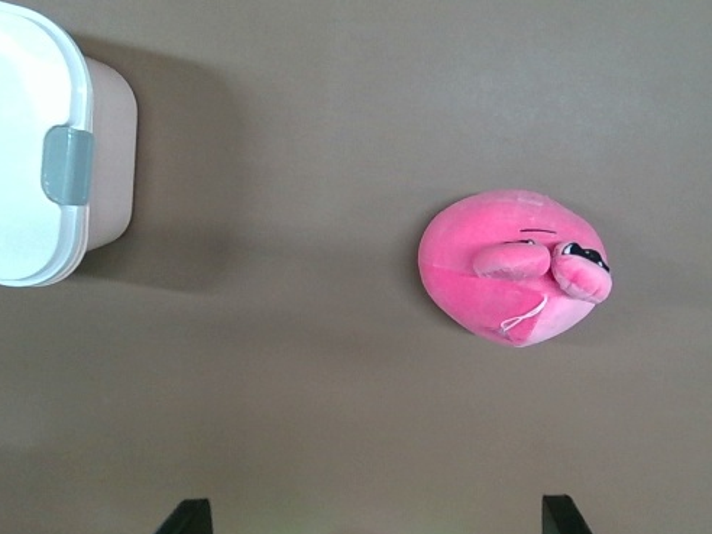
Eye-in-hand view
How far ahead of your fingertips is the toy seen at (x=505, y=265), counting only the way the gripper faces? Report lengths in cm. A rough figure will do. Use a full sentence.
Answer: The toy seen at (x=505, y=265) lies ahead of the gripper tips, along the gripper axis, by 29 cm.
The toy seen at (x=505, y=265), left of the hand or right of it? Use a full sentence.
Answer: Relative to my fingers, the toy seen at (x=505, y=265) is on my right.
